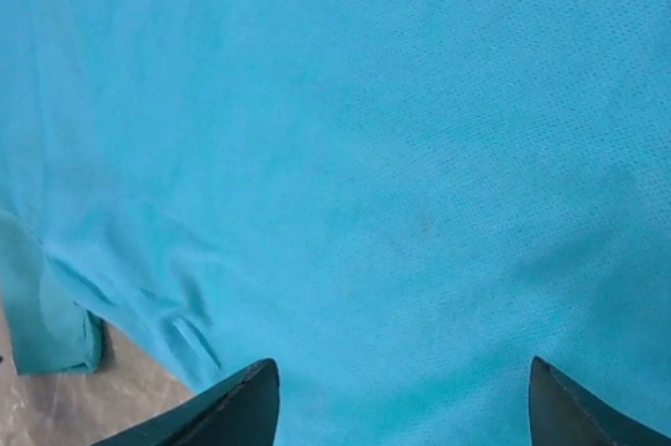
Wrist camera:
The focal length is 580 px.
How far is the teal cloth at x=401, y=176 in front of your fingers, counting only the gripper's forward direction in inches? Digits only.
3.7

